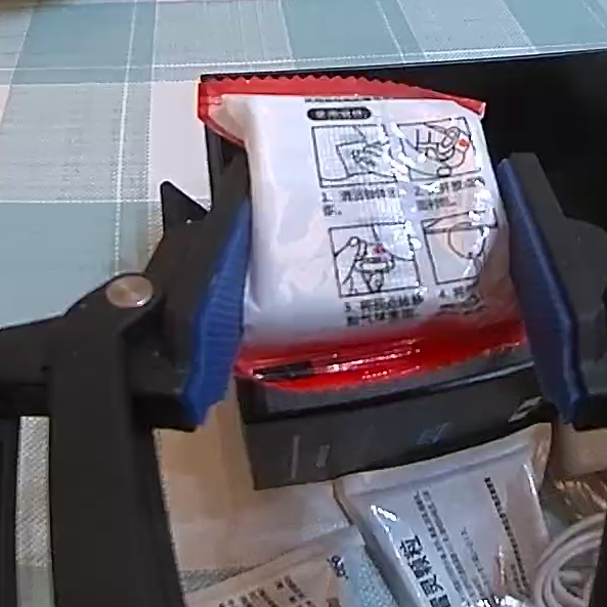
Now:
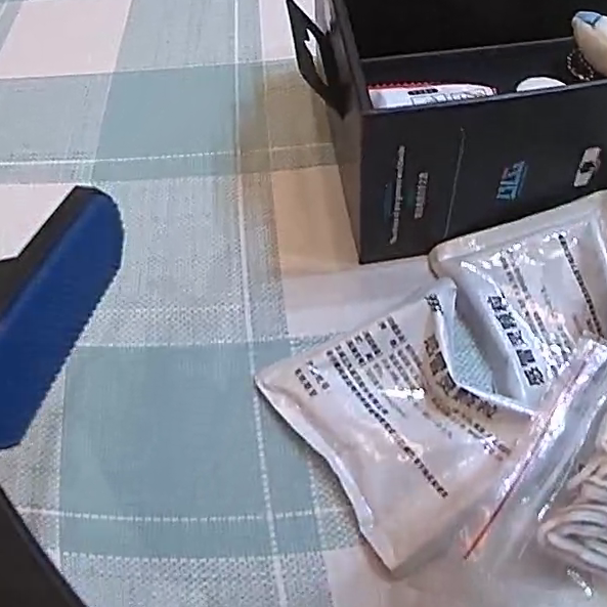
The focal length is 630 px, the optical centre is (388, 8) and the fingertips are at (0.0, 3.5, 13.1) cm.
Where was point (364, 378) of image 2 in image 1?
out of view
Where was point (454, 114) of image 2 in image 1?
[356, 411]
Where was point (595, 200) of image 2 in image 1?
[531, 433]
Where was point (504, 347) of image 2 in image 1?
[416, 596]
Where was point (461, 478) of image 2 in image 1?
out of view
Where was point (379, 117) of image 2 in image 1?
[263, 423]
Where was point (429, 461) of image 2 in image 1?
out of view
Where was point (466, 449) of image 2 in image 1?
out of view
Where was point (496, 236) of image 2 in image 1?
[413, 473]
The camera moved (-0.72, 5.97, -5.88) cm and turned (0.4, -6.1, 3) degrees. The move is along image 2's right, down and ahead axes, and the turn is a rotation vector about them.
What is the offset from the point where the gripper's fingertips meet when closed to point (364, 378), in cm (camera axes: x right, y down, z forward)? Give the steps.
Match in image 1: out of view, so can't triangulate
Estimated depth ≈ 16.4 cm
Right of the camera ≈ -0.7 cm
Down from the camera ≈ 11.0 cm
From the fingertips = (right, down, depth) - fingertips = (-0.7, 11.0, 16.4) - (0.0, 3.5, 13.1) = (-0.7, 7.5, 3.3) cm
Between the fingers? no
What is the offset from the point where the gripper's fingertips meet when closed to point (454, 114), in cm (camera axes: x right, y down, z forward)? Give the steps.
Match in image 1: (356, 411)
Lens distortion: too large to triangulate
Estimated depth ≈ 17.7 cm
Right of the camera = (x - centre x) × depth / focal length = (454 - 388) × 17.7 / 630 = 1.9 cm
Down from the camera = (y - centre y) × depth / focal length = (114 - 8) × 17.7 / 630 = 3.0 cm
From the fingertips = (right, down, depth) - fingertips = (1.9, 3.0, 17.7) - (0.0, 3.5, 13.1) = (1.9, -0.5, 4.6) cm
Between the fingers? no
